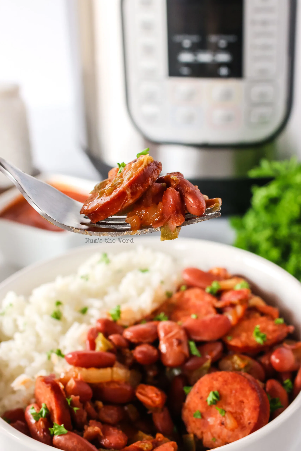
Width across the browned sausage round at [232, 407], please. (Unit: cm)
2.9 cm
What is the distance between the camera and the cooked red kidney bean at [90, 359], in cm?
26.1 cm
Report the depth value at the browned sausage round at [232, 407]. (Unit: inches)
9.7 in
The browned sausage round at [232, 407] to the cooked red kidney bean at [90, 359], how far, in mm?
54 mm
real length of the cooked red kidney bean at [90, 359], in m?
0.018 m
